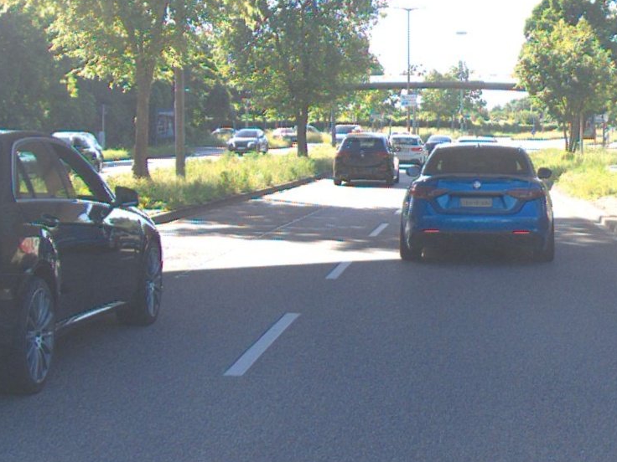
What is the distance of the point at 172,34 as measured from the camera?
34.1 meters

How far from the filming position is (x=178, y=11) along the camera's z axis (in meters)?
34.4

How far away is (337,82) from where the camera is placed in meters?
54.6

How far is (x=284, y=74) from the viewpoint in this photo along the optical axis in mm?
55500

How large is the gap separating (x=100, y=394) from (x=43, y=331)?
92 centimetres

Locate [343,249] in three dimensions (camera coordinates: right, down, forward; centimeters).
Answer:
(47, 24, 1815)

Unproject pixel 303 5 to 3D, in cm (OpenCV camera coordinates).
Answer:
(-20, -831, 5245)

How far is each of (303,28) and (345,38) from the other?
6.66 ft

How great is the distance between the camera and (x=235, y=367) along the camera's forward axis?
9.02 metres

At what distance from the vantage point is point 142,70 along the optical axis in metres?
34.2

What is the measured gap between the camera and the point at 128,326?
10.2 m

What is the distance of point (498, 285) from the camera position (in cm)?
1394

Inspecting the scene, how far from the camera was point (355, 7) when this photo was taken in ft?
171

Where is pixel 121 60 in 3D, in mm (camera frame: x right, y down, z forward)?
(-4572, -4037, 34311)
